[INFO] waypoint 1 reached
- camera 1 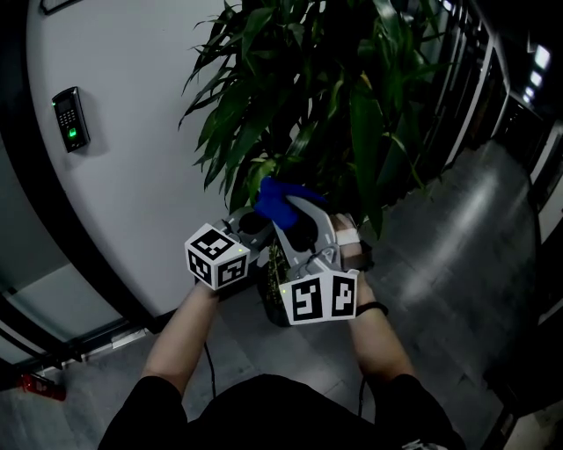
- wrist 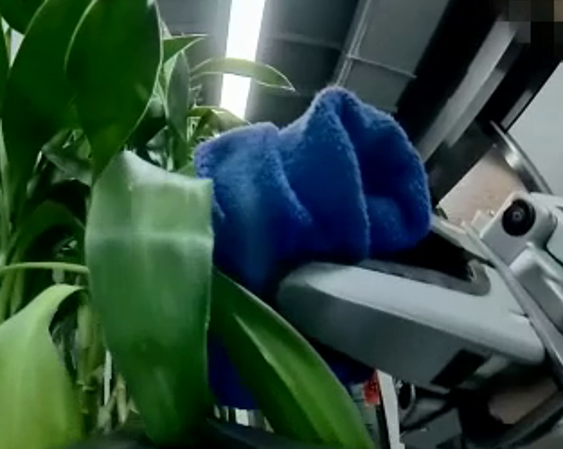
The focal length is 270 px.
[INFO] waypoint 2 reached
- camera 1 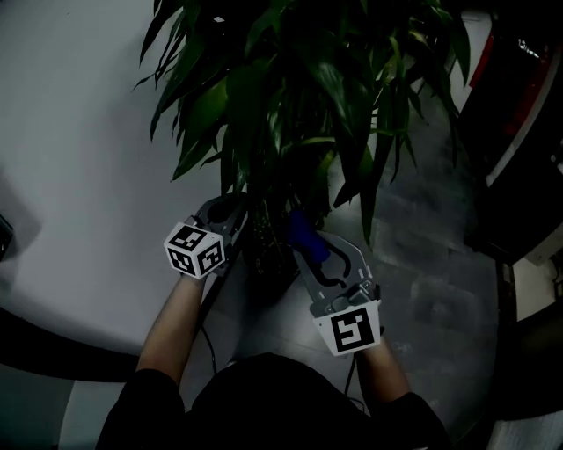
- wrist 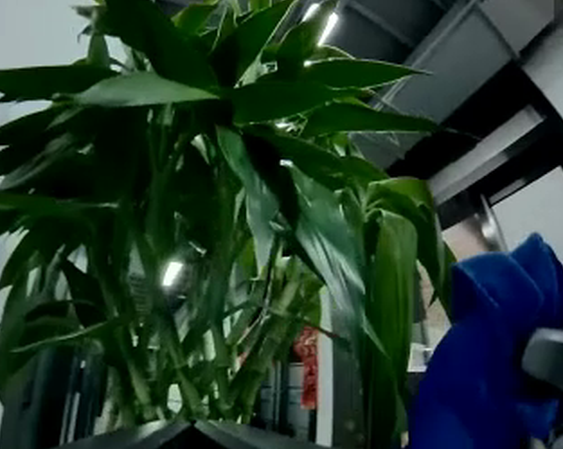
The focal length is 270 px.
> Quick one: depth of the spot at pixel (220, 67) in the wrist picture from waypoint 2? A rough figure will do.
Depth: 0.33 metres.
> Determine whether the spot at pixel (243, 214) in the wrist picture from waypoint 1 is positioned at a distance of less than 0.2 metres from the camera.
yes
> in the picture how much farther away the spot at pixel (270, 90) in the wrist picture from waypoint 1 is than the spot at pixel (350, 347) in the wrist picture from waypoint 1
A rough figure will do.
Approximately 2.18 metres.
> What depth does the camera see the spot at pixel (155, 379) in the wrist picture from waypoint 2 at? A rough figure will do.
It's roughly 0.23 metres from the lens.
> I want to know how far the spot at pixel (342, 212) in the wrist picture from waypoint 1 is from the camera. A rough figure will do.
It's roughly 0.08 metres from the lens.
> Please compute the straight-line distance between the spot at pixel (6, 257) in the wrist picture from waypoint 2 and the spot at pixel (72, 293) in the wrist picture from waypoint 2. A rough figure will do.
About 0.26 metres apart.
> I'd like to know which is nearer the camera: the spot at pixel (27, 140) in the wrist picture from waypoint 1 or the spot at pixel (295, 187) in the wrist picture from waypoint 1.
The spot at pixel (295, 187) in the wrist picture from waypoint 1 is closer.
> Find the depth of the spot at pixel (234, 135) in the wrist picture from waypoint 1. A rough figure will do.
It's about 0.09 metres away.
